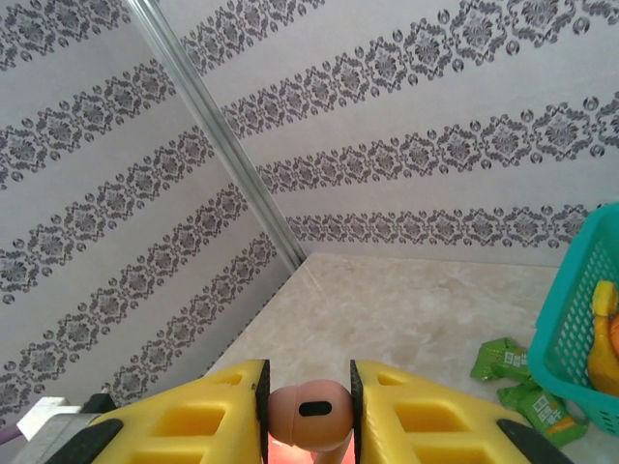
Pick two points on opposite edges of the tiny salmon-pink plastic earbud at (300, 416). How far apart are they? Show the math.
True span: about 1.9 cm
Endpoints: (268, 416), (352, 416)
Span in pixels = 352 - 268 = 84 px
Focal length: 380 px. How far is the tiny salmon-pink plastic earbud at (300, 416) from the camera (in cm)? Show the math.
Depth = focal length * true span / span in pixels = 380 * 1.9 / 84 = 8.6 cm
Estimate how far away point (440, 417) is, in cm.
7.1
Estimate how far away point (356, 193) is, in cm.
68.3
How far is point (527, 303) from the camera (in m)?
0.508
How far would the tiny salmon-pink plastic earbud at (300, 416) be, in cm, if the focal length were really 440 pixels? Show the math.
Depth = focal length * true span / span in pixels = 440 * 1.9 / 84 = 10.0 cm
